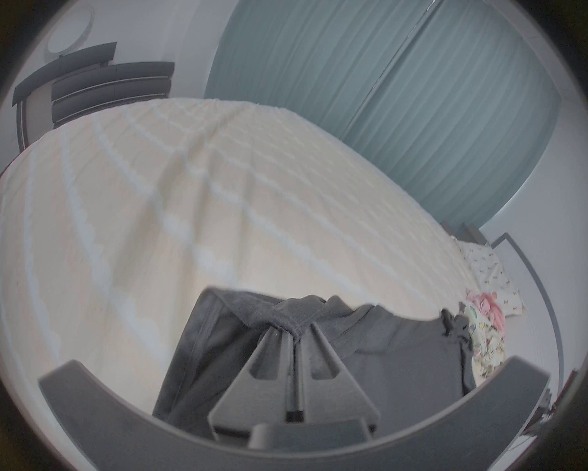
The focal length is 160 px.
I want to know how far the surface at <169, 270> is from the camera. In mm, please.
103mm.

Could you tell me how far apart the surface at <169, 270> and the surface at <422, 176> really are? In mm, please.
1660mm.

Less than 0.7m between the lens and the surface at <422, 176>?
No.

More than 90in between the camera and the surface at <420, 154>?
No.

